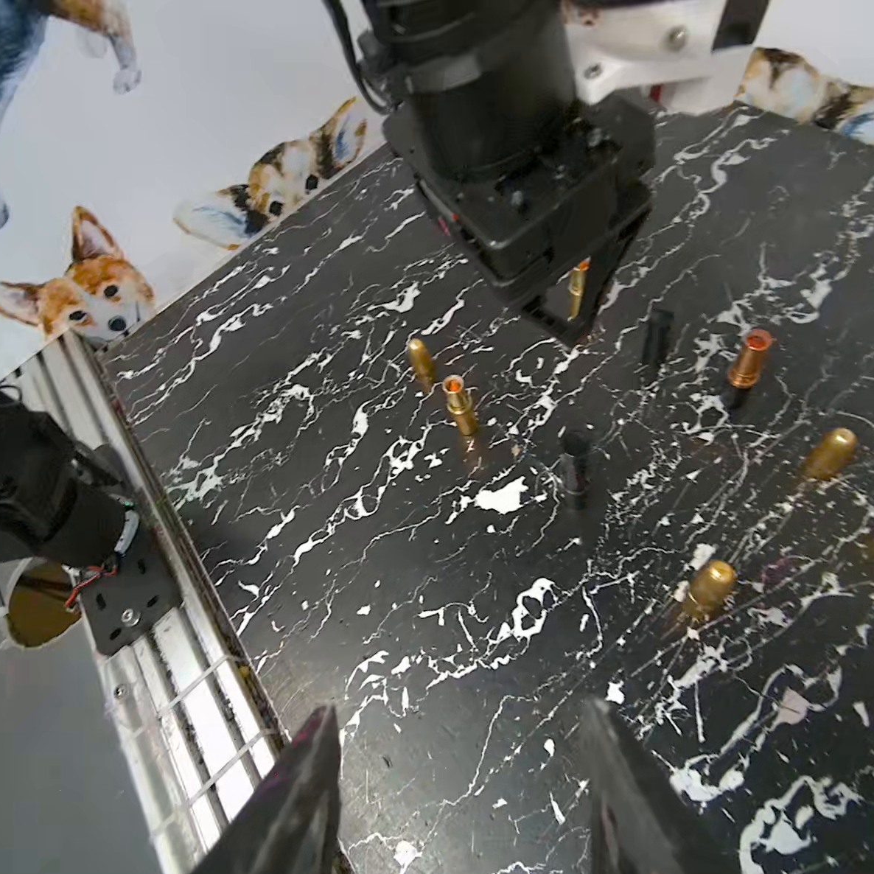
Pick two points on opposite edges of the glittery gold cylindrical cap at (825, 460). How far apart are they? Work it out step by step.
Actual size ≈ 4.2 cm
Edge pixels: (810, 478), (852, 431)
Size in pixels = sqrt((852 - 810)^2 + (478 - 431)^2) = 63 px
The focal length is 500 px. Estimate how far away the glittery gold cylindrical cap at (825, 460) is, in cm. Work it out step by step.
Distance = focal length * actual size / size in pixels = 500 * 4.2 / 63 = 33.3 cm
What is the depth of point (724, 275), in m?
0.441
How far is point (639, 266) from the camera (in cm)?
46.7
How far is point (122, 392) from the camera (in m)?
0.545
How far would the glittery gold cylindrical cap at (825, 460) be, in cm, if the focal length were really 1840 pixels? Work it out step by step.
Distance = focal length * actual size / size in pixels = 1840 * 4.2 / 63 = 122.7 cm
